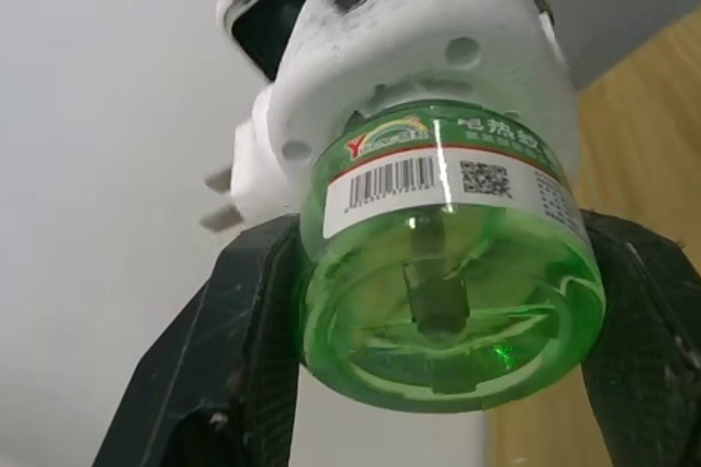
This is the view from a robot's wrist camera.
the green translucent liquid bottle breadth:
3.6 centimetres.
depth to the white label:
7.2 centimetres.
